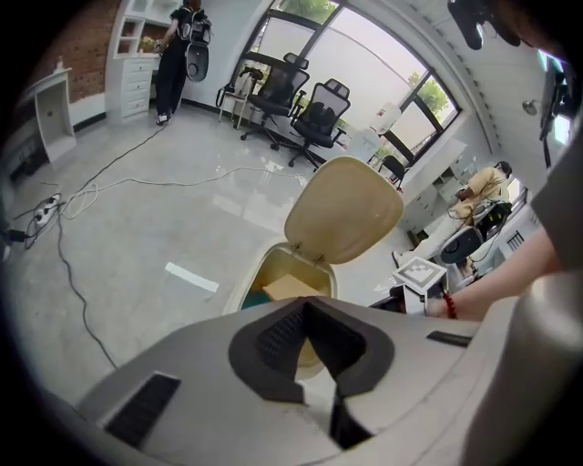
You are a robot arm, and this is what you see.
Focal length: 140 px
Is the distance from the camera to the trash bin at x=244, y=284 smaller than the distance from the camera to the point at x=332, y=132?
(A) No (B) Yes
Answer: (B) Yes
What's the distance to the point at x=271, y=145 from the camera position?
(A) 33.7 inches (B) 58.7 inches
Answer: (B) 58.7 inches
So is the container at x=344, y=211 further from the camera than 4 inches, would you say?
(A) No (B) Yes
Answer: (B) Yes
